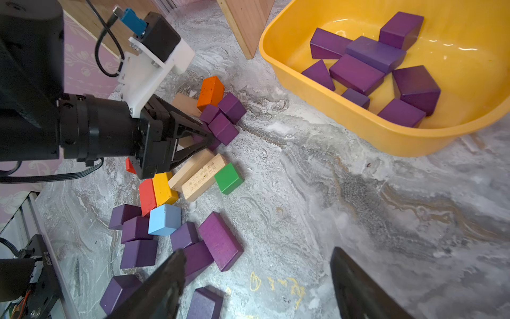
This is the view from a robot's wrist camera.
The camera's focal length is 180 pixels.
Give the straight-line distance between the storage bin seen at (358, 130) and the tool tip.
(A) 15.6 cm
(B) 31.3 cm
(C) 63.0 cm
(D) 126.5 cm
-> (A) 15.6 cm
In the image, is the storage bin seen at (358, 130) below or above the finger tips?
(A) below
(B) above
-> (B) above
